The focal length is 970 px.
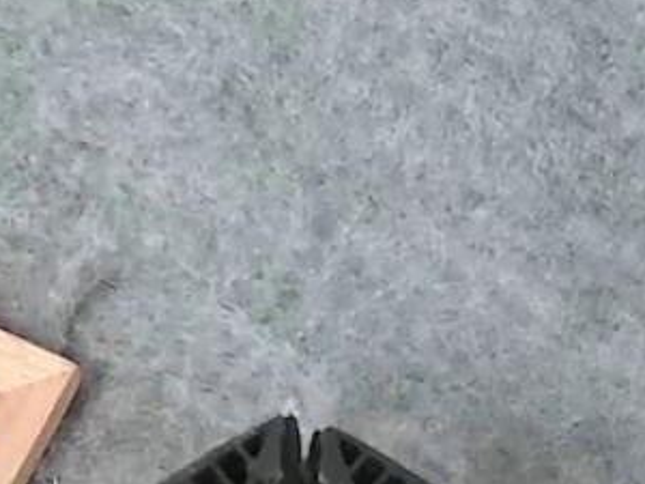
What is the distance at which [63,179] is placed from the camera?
20.0 cm

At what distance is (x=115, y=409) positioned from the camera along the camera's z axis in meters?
0.183

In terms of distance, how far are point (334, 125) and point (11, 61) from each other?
0.224 ft

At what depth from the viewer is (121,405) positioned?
184 mm

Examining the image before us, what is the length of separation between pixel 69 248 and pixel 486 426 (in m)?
0.090

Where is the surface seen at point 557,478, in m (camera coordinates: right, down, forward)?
(0.047, 0.047, 0.188)

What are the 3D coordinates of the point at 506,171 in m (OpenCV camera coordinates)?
(0.041, -0.016, 0.214)

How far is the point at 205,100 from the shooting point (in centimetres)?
21.1

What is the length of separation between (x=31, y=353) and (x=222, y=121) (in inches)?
2.49

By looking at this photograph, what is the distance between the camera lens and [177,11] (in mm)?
219

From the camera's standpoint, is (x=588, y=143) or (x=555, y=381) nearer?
(x=555, y=381)

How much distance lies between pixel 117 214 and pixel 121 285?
1.5 centimetres

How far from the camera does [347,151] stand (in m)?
0.210

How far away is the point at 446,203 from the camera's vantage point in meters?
0.208

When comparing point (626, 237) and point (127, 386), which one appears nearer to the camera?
point (127, 386)

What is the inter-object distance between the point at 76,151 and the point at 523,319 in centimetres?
9.9

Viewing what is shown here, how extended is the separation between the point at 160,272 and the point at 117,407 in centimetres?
2.8

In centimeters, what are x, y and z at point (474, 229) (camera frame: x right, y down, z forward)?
(3.3, -0.3, 20.7)

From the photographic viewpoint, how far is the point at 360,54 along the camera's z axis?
22.0 cm

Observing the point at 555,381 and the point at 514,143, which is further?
the point at 514,143

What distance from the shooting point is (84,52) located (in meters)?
0.212
